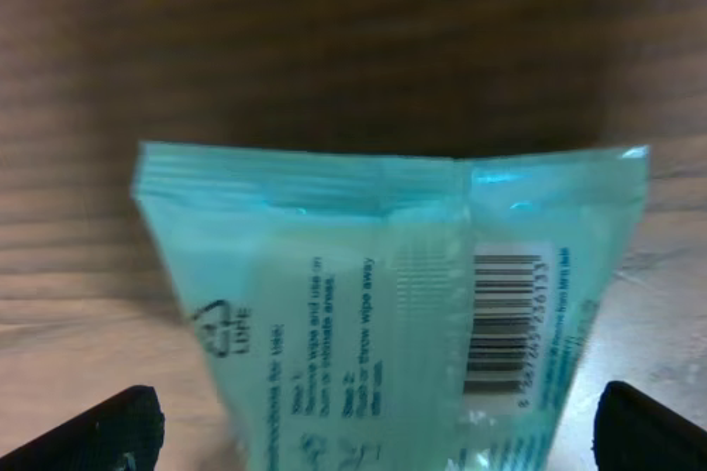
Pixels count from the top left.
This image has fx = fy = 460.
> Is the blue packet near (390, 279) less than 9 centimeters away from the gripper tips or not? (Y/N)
Y
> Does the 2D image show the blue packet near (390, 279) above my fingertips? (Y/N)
Y
